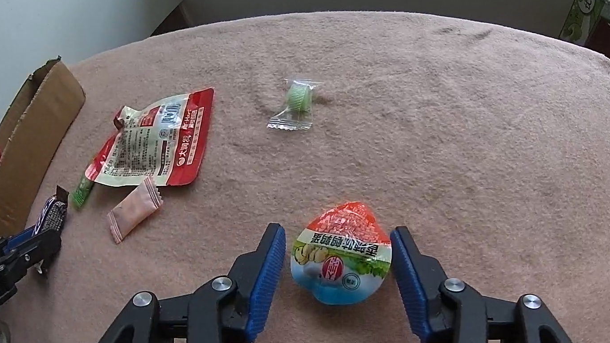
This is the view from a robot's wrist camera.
Is the breadth of the jelly cup smaller than 8 centimeters?
yes
Checking: how far is the pink sachet from my camera right now?
roughly 13 centimeters
Find the depth of the round green sweet.
roughly 16 centimeters
Between the jelly cup and the red pouch, which is further from where the shot was taken?
the red pouch
